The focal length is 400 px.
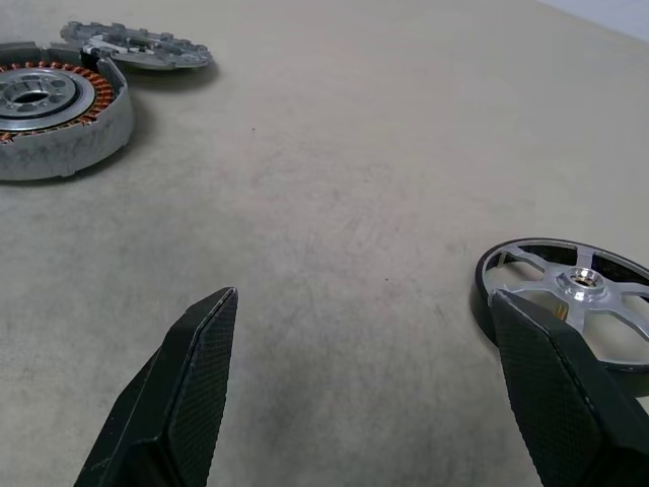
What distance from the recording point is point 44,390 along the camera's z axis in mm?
128

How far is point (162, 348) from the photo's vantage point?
0.076m

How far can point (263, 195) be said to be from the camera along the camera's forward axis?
0.662ft

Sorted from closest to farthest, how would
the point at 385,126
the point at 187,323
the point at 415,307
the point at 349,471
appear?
the point at 187,323 < the point at 349,471 < the point at 415,307 < the point at 385,126

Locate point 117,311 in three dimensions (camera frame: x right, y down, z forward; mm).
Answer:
(-76, 26, 150)

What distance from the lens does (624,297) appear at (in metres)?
0.165

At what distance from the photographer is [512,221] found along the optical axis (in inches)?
8.35

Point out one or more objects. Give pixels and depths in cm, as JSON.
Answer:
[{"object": "rotor", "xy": [572, 295], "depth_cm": 15.3}]

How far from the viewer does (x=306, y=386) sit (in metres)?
0.140

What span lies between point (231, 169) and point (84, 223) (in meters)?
0.074

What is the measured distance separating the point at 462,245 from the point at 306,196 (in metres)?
0.081

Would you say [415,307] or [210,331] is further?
[415,307]

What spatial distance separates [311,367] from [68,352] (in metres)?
0.084

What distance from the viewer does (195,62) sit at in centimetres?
25.1

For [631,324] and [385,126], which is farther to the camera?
[385,126]

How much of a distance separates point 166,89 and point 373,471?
242mm

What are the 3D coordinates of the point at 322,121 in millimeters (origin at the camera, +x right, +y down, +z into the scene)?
(2, -76, 252)

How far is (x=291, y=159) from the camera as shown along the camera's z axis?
0.733ft
